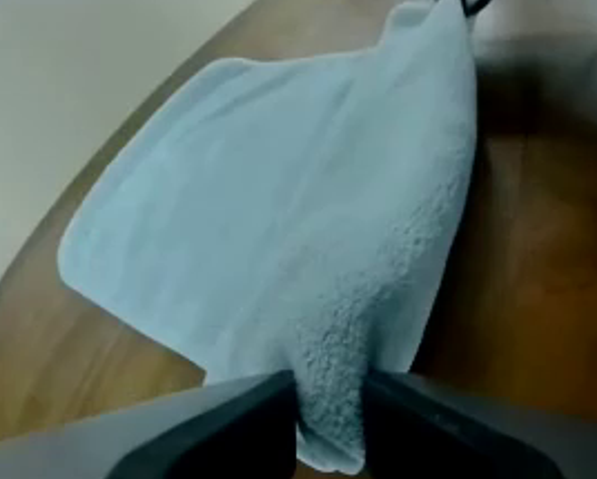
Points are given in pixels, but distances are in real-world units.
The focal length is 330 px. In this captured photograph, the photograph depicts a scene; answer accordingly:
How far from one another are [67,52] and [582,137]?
554 millimetres

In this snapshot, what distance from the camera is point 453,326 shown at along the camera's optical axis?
145mm

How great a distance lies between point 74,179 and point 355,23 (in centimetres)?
42.0

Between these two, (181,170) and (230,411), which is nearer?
(230,411)

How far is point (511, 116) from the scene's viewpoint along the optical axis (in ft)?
0.637

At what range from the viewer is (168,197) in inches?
11.05

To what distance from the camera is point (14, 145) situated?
338mm

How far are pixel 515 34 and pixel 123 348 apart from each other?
0.415 m

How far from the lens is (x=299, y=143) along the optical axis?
0.765 ft

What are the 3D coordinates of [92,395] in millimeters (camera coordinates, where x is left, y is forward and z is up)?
(142, 204, -109)

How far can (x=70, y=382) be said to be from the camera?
0.717ft

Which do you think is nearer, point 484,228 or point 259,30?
point 484,228

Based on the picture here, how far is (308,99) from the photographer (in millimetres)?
258

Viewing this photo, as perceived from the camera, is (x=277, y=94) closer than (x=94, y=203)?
Yes

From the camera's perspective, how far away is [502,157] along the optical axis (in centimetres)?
18.1

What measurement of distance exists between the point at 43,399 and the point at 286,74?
0.348m

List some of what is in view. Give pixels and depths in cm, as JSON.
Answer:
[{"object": "towel", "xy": [295, 197], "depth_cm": 19.8}]

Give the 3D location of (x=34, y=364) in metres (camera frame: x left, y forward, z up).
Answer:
(0.227, 0.244, -0.110)
